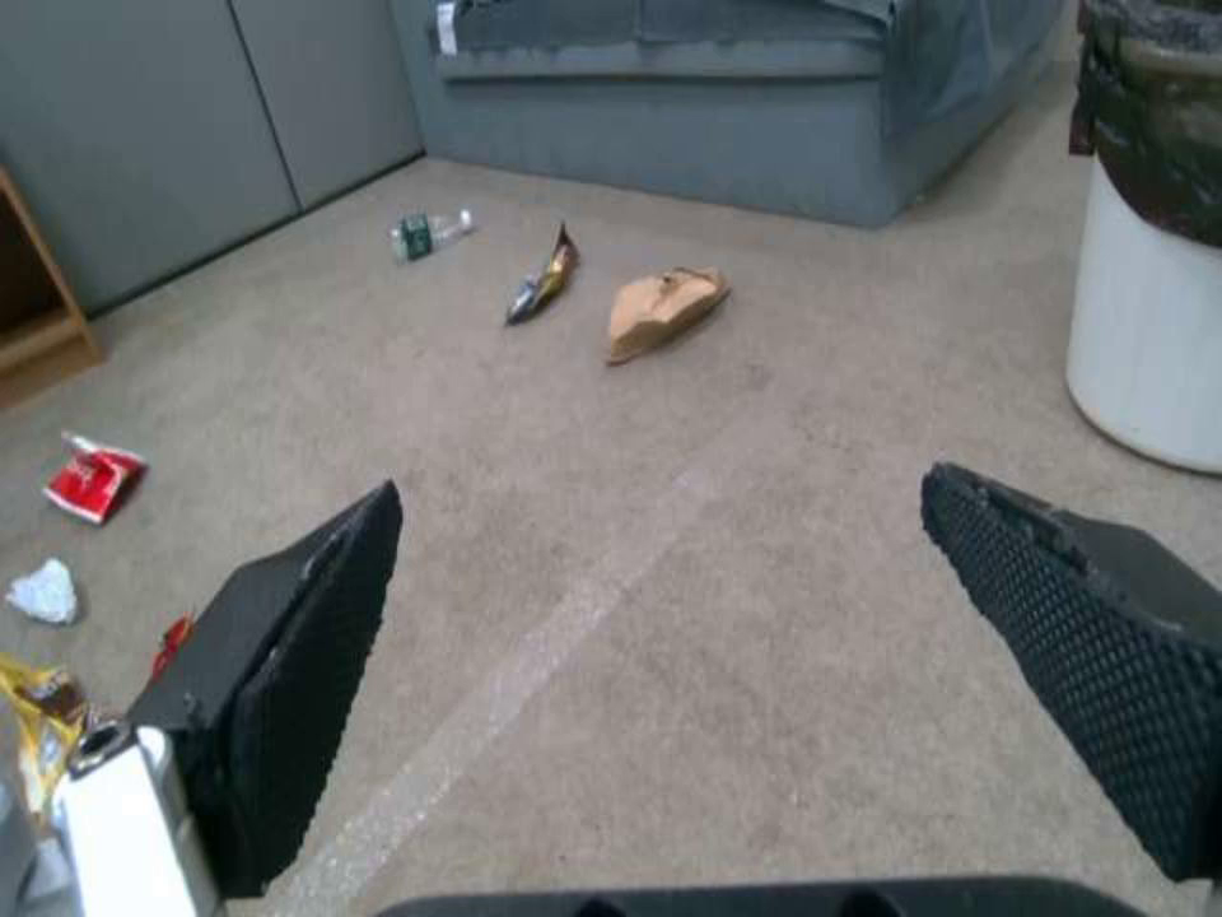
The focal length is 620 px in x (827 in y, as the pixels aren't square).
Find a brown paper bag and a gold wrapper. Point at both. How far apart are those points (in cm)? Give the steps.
Brown paper bag: at (665, 308), depth ≈ 79.5 cm
Gold wrapper: at (545, 277), depth ≈ 93.9 cm
Difference in the image plane ≈ 17.8 cm
Depth difference = 93.9 − 79.5 = 14.4 cm
Total distance = √(difference in the image plane² + depth difference²) = √(17.8² + 14.4²) = 22.9 cm
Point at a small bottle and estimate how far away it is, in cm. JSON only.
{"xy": [430, 233], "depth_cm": 124.3}
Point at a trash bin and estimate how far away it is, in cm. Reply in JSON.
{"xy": [1146, 293], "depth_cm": 49.0}
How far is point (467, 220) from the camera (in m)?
1.247
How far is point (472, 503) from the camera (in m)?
0.671
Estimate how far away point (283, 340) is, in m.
1.074
